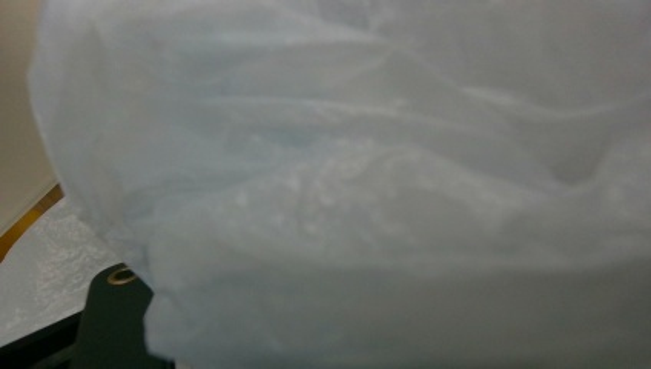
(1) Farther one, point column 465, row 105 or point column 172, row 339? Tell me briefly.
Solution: It's point column 465, row 105.
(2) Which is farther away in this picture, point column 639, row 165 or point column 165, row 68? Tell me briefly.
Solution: That's point column 165, row 68.
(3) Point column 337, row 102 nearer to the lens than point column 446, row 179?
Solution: Nope
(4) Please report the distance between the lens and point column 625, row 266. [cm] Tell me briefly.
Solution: It's about 11 cm away.
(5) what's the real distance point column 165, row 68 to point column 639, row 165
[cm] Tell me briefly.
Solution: It's about 25 cm.
